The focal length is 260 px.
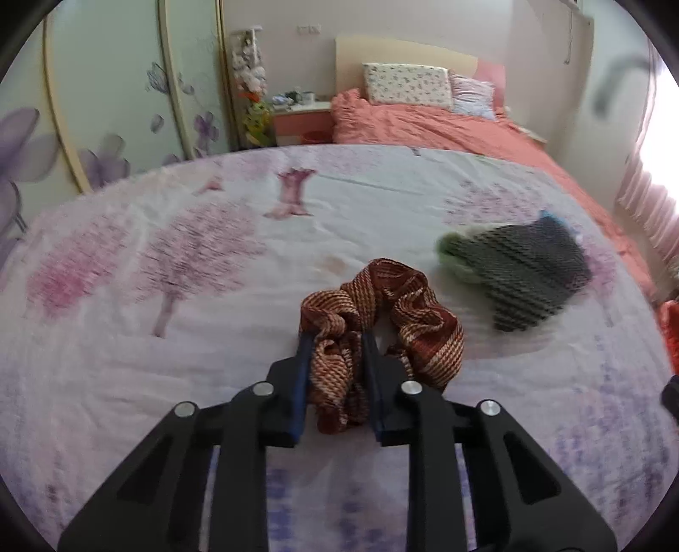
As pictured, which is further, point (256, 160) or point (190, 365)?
point (256, 160)

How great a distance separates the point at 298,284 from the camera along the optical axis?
0.548 ft

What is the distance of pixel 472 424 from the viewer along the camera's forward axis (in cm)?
6.5

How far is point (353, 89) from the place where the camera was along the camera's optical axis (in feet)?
5.03

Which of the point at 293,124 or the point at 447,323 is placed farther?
the point at 293,124

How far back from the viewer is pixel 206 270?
175 millimetres

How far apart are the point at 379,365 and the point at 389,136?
3.930 feet

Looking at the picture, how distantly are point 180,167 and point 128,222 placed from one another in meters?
0.13

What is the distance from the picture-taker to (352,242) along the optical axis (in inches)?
7.61

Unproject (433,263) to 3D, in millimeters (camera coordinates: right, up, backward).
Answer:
(68, 10, -179)

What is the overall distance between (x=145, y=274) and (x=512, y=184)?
42.5 cm

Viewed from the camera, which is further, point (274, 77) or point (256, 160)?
point (274, 77)

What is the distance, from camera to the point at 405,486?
0.290 feet

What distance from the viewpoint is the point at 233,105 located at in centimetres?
163.4

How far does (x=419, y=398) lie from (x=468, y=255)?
112 mm

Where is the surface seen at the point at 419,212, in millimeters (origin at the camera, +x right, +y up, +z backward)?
(72, 58, -221)

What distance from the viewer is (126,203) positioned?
10.16 inches
